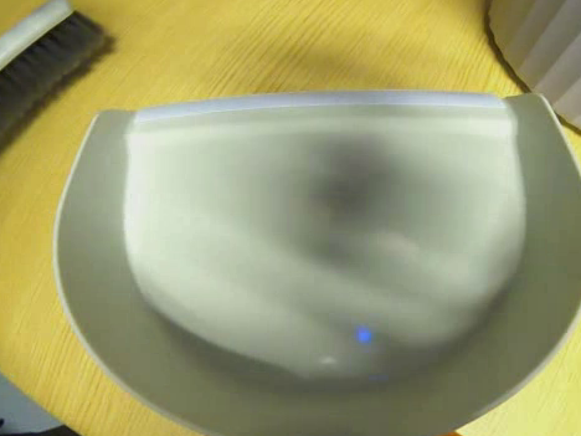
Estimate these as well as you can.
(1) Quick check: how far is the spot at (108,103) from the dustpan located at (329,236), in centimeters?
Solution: About 18.4 cm
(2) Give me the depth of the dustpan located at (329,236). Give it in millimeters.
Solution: About 165 mm
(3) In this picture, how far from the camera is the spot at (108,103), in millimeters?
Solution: About 237 mm
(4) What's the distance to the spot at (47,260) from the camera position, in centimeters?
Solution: About 20.8 cm
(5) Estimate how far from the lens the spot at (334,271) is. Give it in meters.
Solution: About 0.162 m
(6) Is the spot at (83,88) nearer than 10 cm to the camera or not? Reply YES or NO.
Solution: NO
